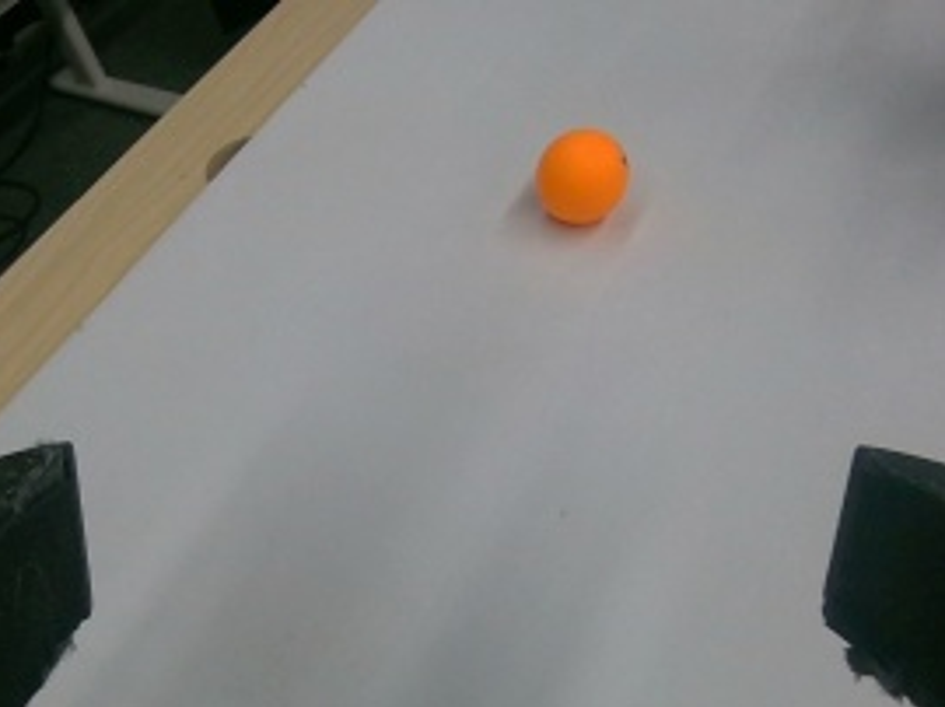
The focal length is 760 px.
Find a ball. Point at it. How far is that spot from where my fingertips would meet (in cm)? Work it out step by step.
Where the fingertips would meet: at (453, 470), depth ≈ 11.4 cm
Ball: at (582, 173), depth ≈ 32.5 cm
Forward = object depth - fingertip depth = 32.5 - 11.4 = 21.1 cm
Right of the fingertips ≈ 7.4 cm
Down from the fingertips ≈ -11.3 cm
Distance = sqrt(forward^2 + right^2 + down^2) = sqrt(21.1^2 + 7.4^2 + (-11.3)^2) = 25.1 cm
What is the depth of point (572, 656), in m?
0.250
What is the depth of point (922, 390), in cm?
28.1
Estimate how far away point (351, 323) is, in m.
0.350
